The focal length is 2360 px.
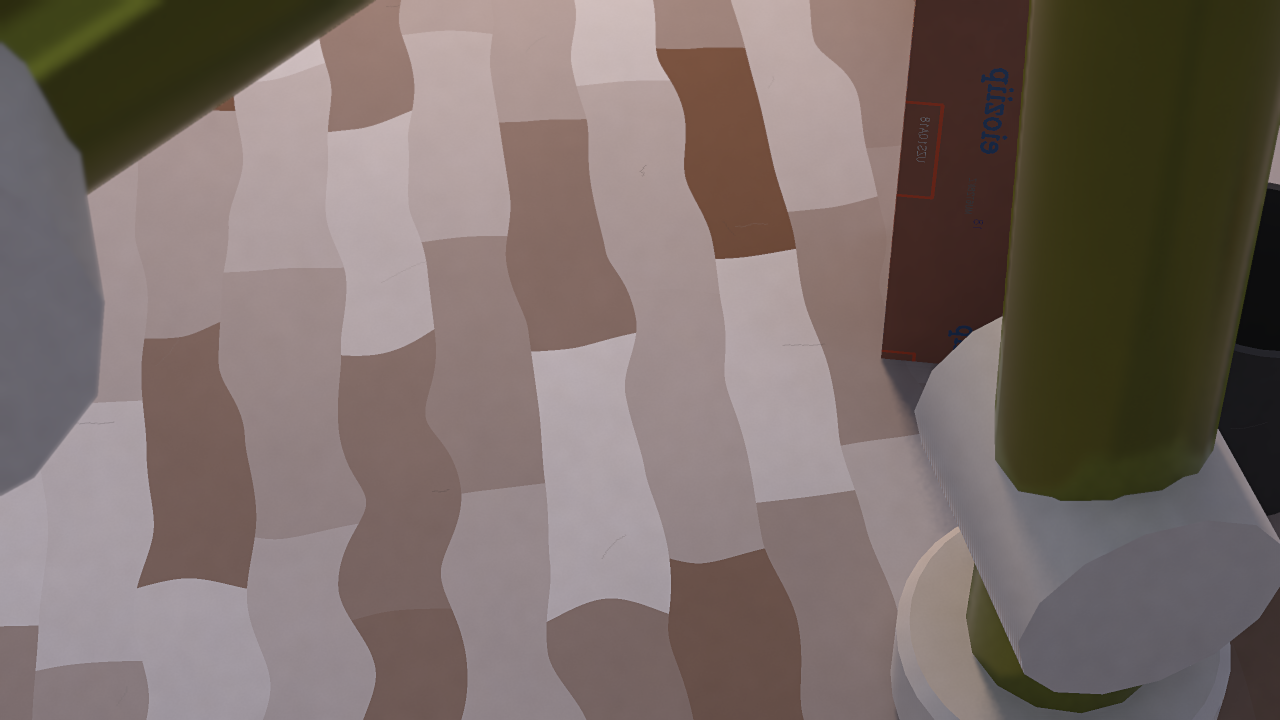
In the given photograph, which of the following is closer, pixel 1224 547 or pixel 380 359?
pixel 1224 547

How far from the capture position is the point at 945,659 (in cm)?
75.3

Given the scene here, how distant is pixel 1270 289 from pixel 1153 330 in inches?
10.52

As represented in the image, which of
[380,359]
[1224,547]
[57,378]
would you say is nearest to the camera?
[57,378]

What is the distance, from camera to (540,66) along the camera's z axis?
3.243ft

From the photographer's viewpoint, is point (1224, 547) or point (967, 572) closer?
point (1224, 547)

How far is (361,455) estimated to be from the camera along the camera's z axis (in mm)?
855

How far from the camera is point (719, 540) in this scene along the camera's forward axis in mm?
828

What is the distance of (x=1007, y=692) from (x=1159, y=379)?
16.3 centimetres

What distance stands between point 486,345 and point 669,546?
116 mm

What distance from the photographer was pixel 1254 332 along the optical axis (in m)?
0.868

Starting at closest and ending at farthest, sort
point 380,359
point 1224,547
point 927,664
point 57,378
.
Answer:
point 57,378
point 1224,547
point 927,664
point 380,359

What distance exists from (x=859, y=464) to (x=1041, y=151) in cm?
28.7

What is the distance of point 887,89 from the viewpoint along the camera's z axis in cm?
97.6

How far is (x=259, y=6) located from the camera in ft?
1.084

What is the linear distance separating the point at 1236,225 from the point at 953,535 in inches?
8.96

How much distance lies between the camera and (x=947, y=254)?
83.3cm

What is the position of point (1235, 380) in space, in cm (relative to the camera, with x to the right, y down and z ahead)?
(19.6, 0.7, 77.7)

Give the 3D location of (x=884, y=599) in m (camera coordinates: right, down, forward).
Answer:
(0.084, 0.082, 0.810)

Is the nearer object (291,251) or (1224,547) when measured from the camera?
(1224,547)

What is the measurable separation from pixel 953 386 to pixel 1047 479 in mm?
55

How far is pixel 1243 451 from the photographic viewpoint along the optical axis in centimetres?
80.2

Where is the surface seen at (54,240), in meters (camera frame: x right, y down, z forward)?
(-0.074, -0.015, 0.299)
